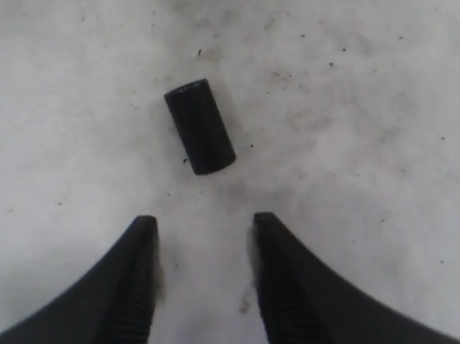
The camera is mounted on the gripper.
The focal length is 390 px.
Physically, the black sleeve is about 1.4 in in length.
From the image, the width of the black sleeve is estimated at 0.7 in.
